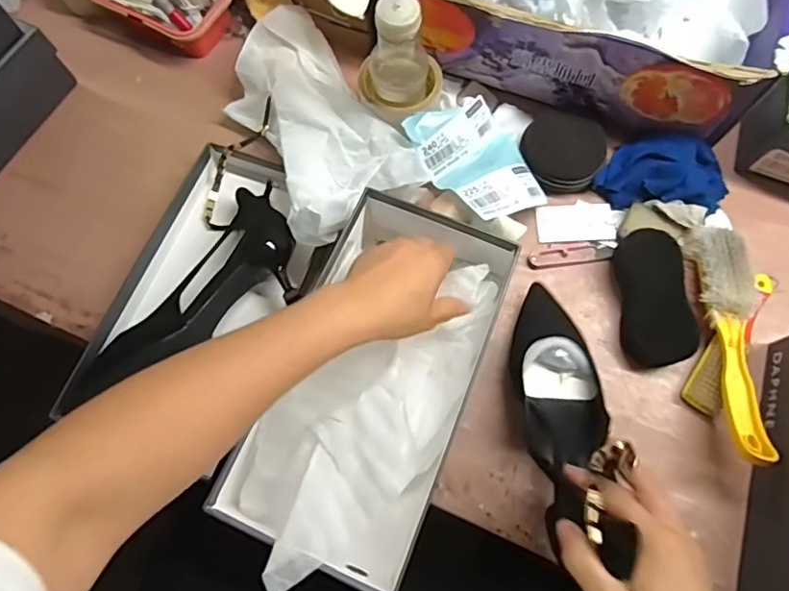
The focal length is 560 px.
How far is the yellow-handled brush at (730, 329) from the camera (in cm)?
52.6
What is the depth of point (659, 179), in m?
0.59
